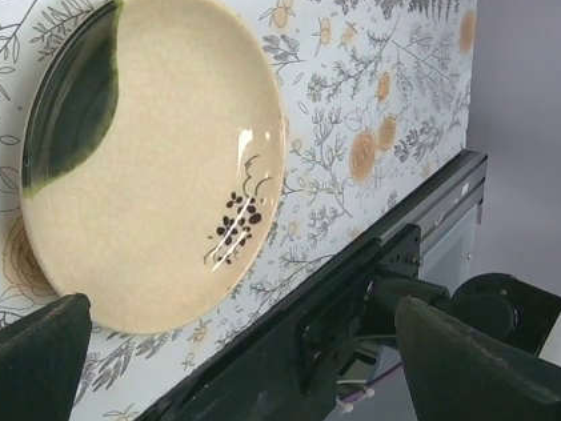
Need depth of the spot at (x=183, y=375) from the camera. Report lengths in m.

0.284

Need depth of the spot at (x=56, y=344) from the camera. Report lengths in m.

0.119

Need depth of the spot at (x=339, y=184) from the camera. Report lengths in m.

0.386

Need depth of the spot at (x=489, y=400) from the camera. Report lengths in m.

0.093

Need depth of the spot at (x=161, y=287) from the camera. Report lengths in m.

0.249

Need depth of the spot at (x=307, y=91) from the camera. Report lengths in m.

0.331

How far away from the viewer does the spot at (x=99, y=299) sit? Report lengths in m.

0.216

